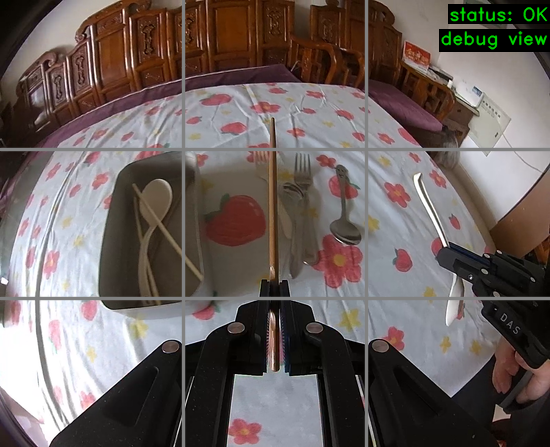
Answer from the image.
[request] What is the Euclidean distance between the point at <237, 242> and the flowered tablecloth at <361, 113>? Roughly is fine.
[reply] Roughly 484 mm
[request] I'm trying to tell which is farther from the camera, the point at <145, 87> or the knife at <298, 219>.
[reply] The point at <145, 87>
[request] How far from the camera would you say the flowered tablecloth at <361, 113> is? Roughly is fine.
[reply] Roughly 466 mm
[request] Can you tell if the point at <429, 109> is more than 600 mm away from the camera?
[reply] Yes
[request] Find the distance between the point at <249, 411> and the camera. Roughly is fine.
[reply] Roughly 157 mm
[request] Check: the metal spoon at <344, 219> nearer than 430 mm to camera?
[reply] Yes
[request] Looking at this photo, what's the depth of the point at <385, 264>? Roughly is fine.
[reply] Roughly 250 mm
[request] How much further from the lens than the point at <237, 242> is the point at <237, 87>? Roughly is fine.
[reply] Roughly 240 mm
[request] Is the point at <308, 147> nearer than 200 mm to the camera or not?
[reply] No
